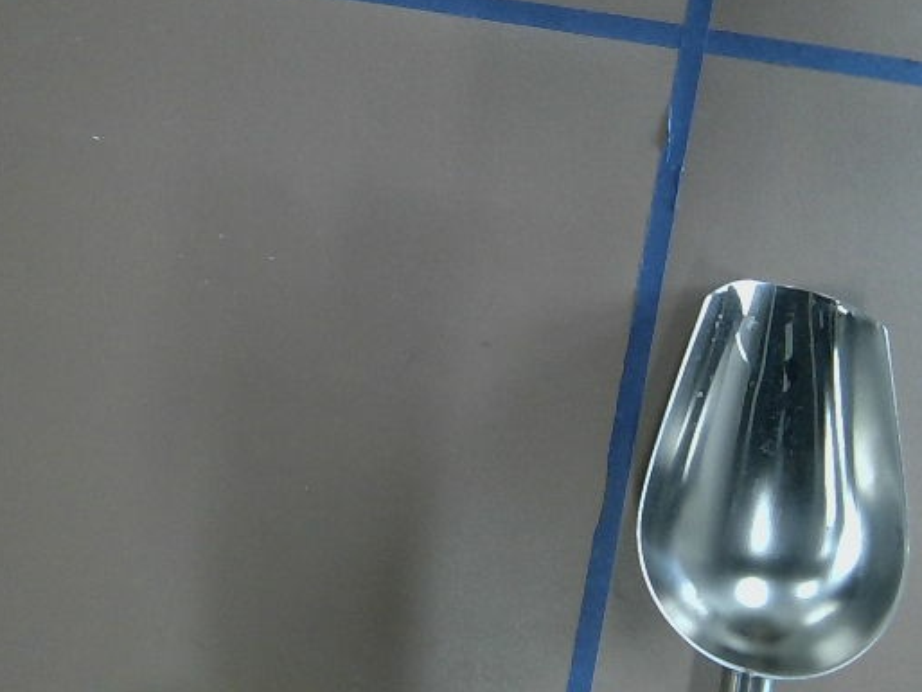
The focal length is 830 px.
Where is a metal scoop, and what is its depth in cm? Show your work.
Position in the image: (770, 523)
Edges: (761, 282), (778, 679)
Apparent size = √((778 − 761)² + (679 − 282)²) = 397 px
Physical size ≈ 14.9 cm
Depth = focal length × physical size ÷ apparent size = 830 × 14.9 ÷ 397 = 31.2 cm
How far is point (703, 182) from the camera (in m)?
0.339
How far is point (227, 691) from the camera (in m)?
0.353
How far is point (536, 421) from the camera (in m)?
0.344
